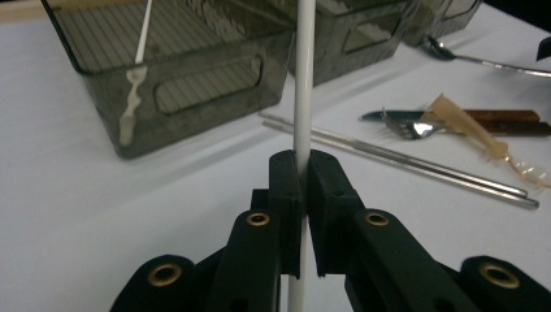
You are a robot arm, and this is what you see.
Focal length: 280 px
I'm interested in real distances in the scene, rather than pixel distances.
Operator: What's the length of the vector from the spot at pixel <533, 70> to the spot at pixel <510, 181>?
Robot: About 23.8 cm.
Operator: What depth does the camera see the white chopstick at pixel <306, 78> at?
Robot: About 10.8 cm.
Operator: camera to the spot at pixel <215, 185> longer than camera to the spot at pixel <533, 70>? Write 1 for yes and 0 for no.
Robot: 0
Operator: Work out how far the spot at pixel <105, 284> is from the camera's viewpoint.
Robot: About 16.1 cm.
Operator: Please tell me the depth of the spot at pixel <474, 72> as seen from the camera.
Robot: About 36.4 cm.
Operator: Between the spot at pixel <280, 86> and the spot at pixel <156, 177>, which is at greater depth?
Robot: The spot at pixel <280, 86>.
